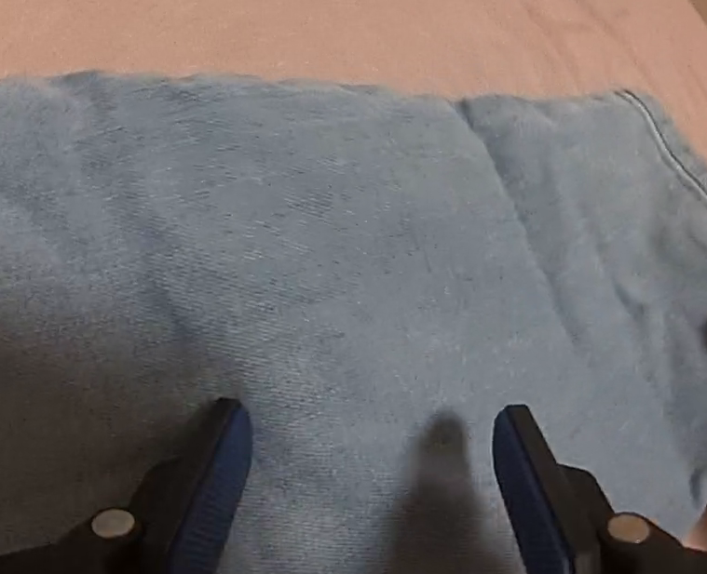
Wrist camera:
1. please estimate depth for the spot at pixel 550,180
It's roughly 19cm from the lens.
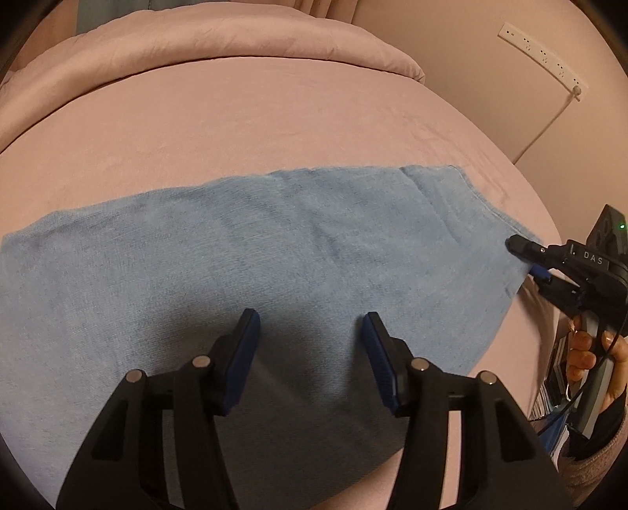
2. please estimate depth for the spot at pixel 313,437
It's roughly 9cm from the lens.
